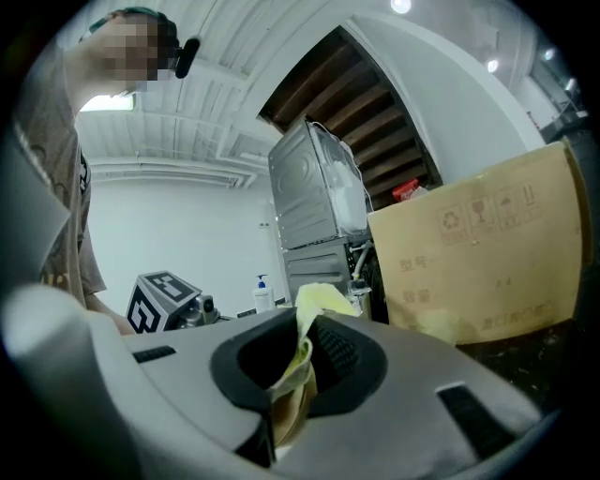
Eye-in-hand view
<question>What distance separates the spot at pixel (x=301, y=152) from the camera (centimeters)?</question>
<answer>It's roughly 79.8 cm from the lens.</answer>
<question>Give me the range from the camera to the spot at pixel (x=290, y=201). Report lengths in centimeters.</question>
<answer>89.6 cm, roughly.</answer>
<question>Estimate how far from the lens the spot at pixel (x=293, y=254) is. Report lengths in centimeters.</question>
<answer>I'd say 90.4 cm.</answer>
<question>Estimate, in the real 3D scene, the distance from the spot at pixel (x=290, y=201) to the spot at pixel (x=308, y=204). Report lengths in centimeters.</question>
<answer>17.1 cm</answer>
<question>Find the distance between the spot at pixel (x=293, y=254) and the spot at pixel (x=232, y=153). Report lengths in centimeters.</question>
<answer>~189.6 cm</answer>
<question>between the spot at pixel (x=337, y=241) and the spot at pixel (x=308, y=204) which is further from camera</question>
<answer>The spot at pixel (x=308, y=204), by depth.</answer>
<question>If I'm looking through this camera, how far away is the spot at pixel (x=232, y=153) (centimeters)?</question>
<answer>179.7 cm from the camera.</answer>
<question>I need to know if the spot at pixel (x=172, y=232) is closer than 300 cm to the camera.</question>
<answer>yes</answer>
